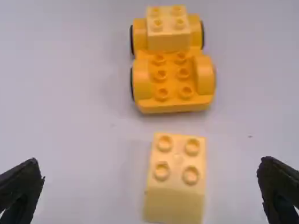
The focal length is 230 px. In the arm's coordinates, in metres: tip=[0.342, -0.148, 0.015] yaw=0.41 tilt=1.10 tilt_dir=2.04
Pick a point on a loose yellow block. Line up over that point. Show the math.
Loose yellow block: at (176, 179)
Going straight down, the gripper lands at: (157, 188)
Gap right in the image ≈ 0.011 m
Gap up in the image ≈ 0.004 m
Image right, in the arm's axes = (cos(yaw), sin(yaw)) = (cos(0.41), sin(0.41)) = (0.917, 0.399)
Image up, in the arm's axes = (-sin(yaw), cos(yaw)) = (-0.399, 0.917)
Move = gap right × image right + gap up × image up = 0.011 × (0.917, 0.399) + 0.004 × (-0.399, 0.917) = (0.008, 0.008) m
New position = tip + move = (0.342, -0.148) + (0.008, 0.008) = (0.350, -0.140) m
Distance to move = √(0.008² + 0.008²) = 0.011 m
Already lined up (within 0.02 m)? 0.011 < 0.02, so yes
